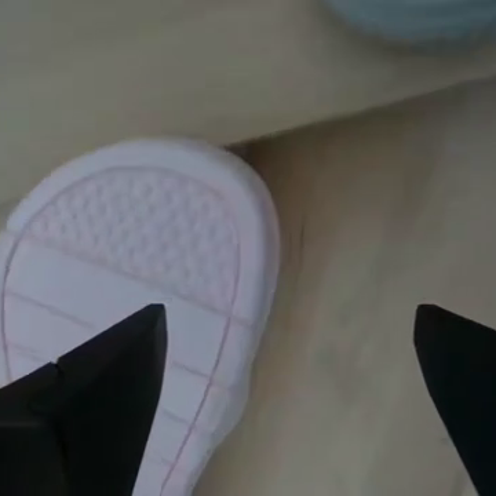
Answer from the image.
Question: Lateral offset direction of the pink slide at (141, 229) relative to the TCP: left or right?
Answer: Left.

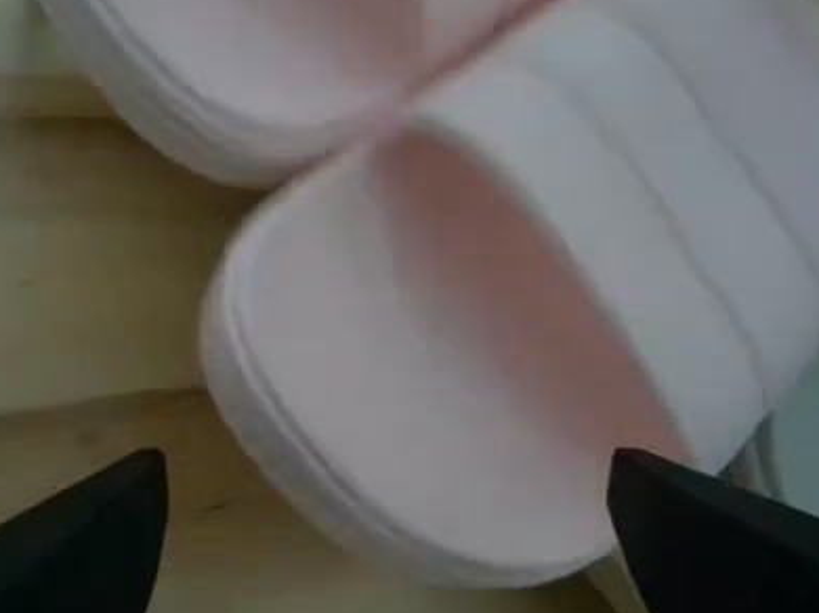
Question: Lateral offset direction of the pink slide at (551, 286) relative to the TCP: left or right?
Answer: Right.

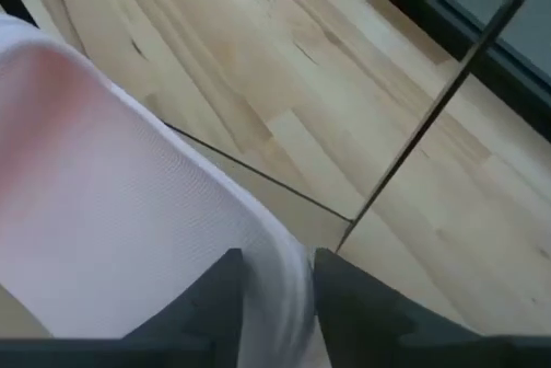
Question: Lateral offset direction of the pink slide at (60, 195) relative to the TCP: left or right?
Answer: Left.

